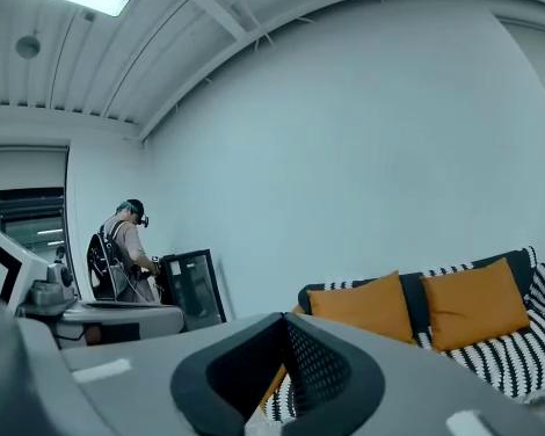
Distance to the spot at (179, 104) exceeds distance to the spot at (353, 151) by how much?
Roughly 0.93 metres

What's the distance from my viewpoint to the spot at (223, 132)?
Roughly 1.52 metres

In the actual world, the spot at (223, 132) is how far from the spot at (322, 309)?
Roughly 1.61 metres

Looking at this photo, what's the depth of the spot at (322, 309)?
Roughly 0.84 metres

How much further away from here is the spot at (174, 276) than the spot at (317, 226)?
Roughly 0.21 metres

